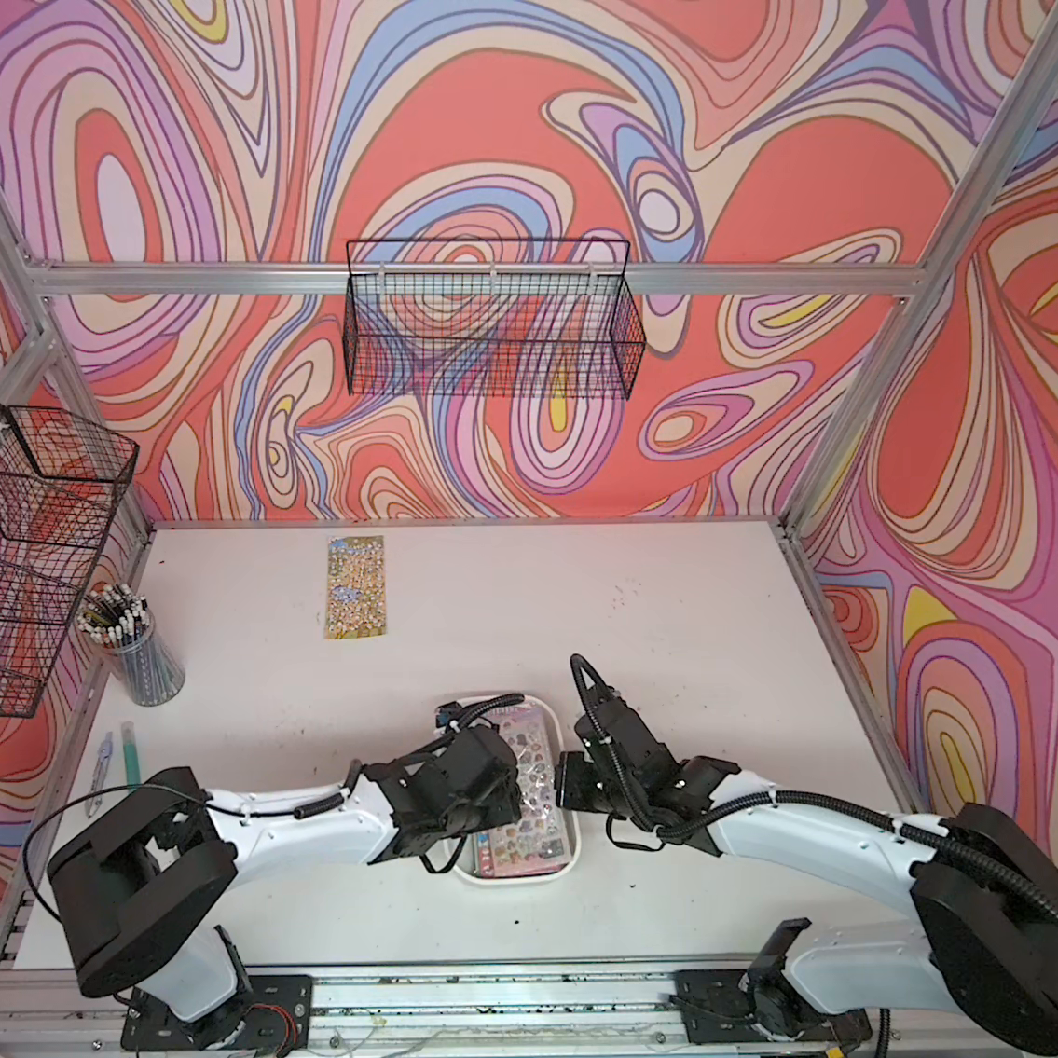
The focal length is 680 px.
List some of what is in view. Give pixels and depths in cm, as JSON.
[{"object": "mesh pen cup", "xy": [153, 677], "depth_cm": 95.7}]
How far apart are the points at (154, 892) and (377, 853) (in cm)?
20.9
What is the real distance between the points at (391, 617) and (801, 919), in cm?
66.5
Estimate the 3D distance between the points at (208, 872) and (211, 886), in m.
0.008
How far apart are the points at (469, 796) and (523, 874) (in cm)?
18.9
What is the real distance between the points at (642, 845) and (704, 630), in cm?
47.0
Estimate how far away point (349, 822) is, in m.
0.56
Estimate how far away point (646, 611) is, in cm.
110.9
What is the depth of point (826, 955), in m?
0.60
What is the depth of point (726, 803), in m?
0.58
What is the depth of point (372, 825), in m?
0.57
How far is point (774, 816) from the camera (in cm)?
55.7
